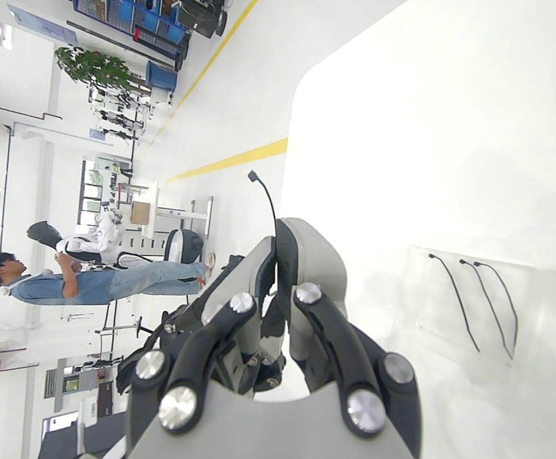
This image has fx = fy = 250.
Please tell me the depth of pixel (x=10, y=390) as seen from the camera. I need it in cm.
449.7 centimeters
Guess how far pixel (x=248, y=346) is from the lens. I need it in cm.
8.9 centimeters
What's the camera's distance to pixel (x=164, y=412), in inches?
2.2 inches
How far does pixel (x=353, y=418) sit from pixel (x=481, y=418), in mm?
257 millimeters
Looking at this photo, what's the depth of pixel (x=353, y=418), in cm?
5.4 centimeters
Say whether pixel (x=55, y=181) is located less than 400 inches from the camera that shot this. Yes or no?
Yes
